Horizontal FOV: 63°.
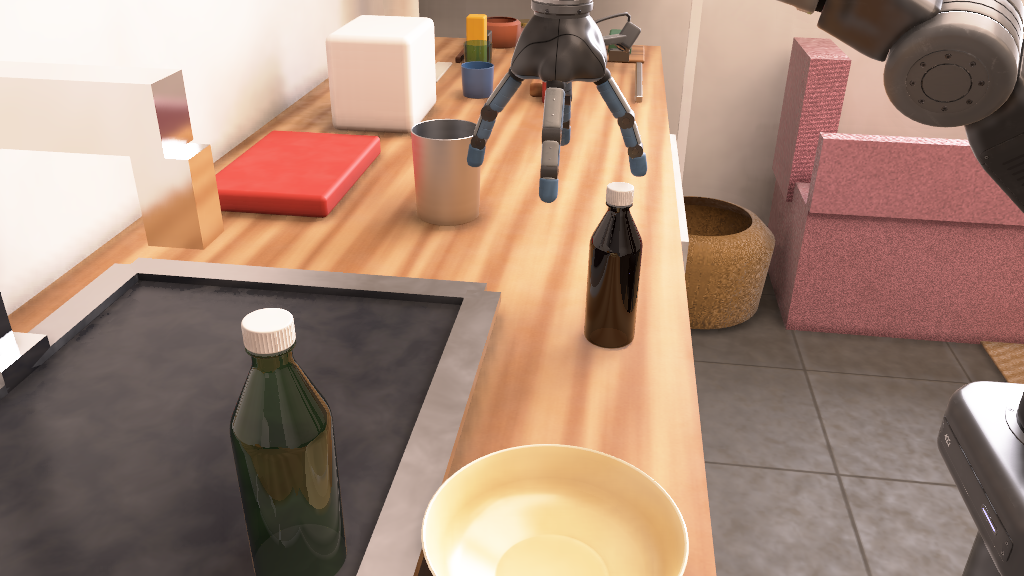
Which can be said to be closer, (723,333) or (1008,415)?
(1008,415)

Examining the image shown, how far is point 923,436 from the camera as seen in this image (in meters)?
2.255

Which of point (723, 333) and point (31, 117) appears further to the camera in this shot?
point (723, 333)

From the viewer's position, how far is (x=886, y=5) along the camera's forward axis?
2.241ft

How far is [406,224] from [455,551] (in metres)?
0.664

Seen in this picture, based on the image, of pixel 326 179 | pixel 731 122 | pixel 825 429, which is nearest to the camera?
pixel 326 179

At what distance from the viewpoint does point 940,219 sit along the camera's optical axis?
8.174 feet

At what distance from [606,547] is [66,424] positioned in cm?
49.8

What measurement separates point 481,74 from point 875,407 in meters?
1.463

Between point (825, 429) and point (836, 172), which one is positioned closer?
point (825, 429)

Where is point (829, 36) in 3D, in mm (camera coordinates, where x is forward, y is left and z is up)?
(2946, -1110, 880)

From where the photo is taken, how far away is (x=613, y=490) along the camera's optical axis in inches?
26.51

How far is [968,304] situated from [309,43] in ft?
6.908

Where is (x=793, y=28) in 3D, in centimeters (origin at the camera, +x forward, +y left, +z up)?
(295.0, -98.6, 90.9)

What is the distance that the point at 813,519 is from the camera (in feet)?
6.466

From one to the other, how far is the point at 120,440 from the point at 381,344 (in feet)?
0.875

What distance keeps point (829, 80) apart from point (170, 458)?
2.400m

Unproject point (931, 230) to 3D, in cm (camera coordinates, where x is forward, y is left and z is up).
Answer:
(253.1, -126.0, 17.3)

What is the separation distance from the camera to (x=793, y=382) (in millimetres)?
2476

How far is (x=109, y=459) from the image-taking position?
28.50 inches

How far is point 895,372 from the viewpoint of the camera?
253.0 cm

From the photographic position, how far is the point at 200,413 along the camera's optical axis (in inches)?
30.85

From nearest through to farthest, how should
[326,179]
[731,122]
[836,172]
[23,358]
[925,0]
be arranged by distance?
[925,0] → [23,358] → [326,179] → [836,172] → [731,122]
